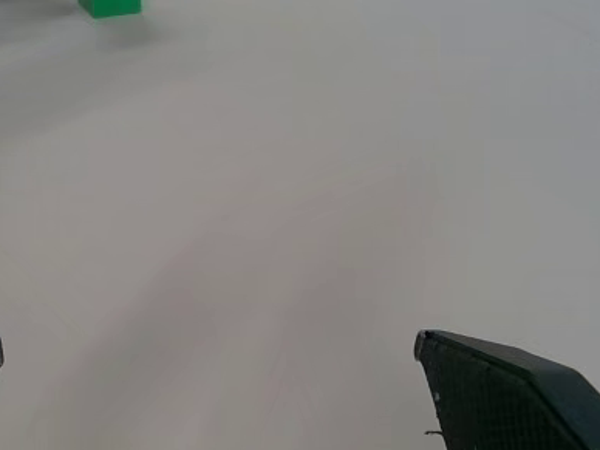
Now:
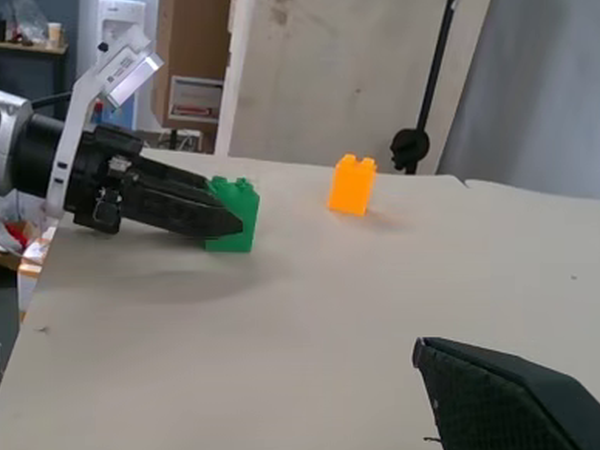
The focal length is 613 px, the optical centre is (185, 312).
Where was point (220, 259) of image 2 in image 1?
[110, 25]
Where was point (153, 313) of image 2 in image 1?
[49, 95]
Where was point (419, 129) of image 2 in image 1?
out of view
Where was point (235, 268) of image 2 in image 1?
[128, 34]
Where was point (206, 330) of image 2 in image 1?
[106, 103]
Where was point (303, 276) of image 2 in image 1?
[200, 31]
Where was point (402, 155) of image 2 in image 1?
out of view
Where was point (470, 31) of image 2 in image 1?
out of view
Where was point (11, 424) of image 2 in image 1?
out of view
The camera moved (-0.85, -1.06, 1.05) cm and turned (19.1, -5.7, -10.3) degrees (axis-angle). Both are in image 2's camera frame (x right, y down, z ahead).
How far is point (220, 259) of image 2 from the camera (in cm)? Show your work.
Same point in image 1: (110, 25)
Lens distortion: small
With the camera's turn undone = (110, 25) rotated by (-19.1, 5.7, 10.3) degrees = (206, 245)
Parallax in x = 206 − 220 = -14 px
Pixels from centre = 206 − 185 = 21 px
Depth = (focal length × move right − pixels from centre × move ahead) / parallax = (613 × (-0.85) − 21 × 1.05) / (-14) = (-521.05 − 22.05) / (-14) = -543.1 / (-14) = 38.8 cm
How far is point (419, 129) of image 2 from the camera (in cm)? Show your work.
Same point in image 1: out of view, so can't triangulate
Depth ≈ 112.4 cm
